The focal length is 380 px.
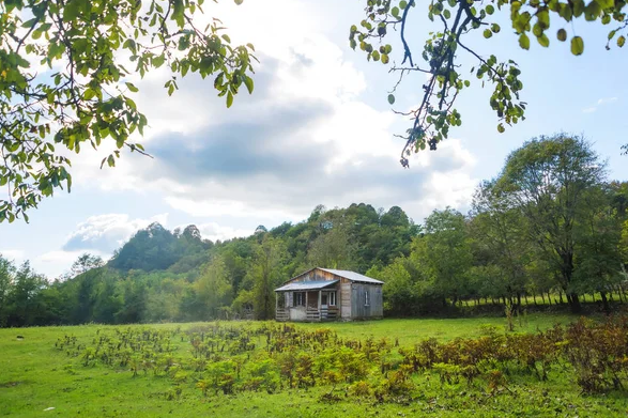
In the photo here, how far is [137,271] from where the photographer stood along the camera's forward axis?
260ft

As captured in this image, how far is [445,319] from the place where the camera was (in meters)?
33.1

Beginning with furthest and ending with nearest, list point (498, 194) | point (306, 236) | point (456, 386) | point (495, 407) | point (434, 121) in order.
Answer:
1. point (306, 236)
2. point (498, 194)
3. point (456, 386)
4. point (495, 407)
5. point (434, 121)

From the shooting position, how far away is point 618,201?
4448cm

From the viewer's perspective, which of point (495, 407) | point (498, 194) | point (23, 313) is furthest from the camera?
point (23, 313)

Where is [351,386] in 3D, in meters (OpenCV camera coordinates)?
(0.88, 4.18, 8.93)

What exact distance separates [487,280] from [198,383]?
1025 inches

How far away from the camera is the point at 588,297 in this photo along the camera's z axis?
32.5m

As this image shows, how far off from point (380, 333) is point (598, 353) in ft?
48.4

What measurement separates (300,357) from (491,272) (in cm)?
2312

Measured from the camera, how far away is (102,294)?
47.0 meters

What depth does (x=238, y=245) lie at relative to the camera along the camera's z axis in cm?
7702

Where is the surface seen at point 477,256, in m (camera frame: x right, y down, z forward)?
(16.05, 4.63, 37.37)

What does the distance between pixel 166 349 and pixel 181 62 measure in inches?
581

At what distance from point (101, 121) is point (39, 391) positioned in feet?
34.4

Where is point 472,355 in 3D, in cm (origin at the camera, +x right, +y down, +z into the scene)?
(402, 373, 968)

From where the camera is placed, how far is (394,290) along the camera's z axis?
3885 centimetres

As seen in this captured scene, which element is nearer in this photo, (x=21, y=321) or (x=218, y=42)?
(x=218, y=42)

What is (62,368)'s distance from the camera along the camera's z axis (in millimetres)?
13014

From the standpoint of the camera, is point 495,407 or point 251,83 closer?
point 251,83

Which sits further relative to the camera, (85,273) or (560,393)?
(85,273)

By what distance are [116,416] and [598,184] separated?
95.6ft

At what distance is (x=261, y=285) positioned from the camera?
136 feet
